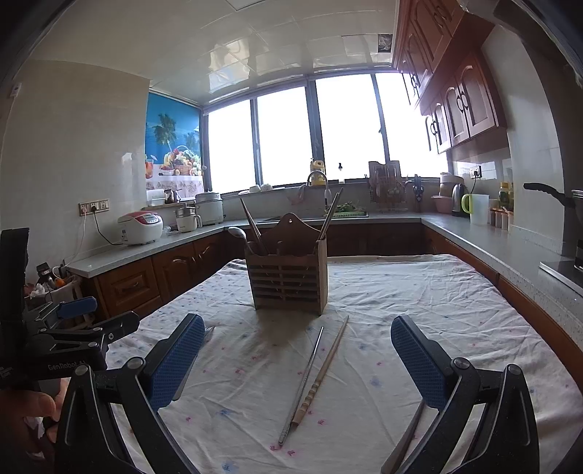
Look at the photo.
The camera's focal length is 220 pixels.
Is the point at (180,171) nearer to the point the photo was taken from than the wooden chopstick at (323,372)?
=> nope
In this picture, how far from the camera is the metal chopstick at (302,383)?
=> around 0.24 m
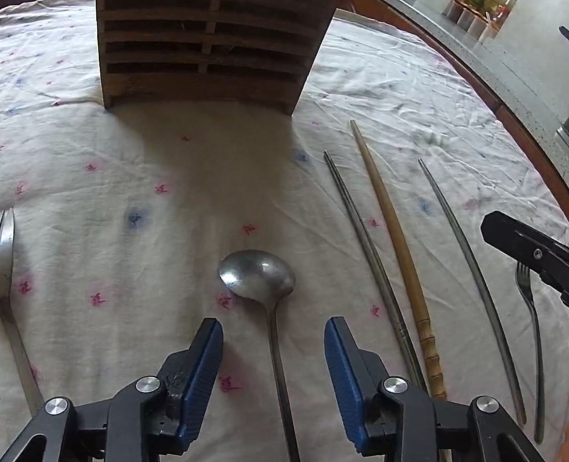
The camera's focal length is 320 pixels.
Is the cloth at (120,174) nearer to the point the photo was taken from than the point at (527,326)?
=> yep
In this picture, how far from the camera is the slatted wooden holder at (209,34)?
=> around 0.17 m
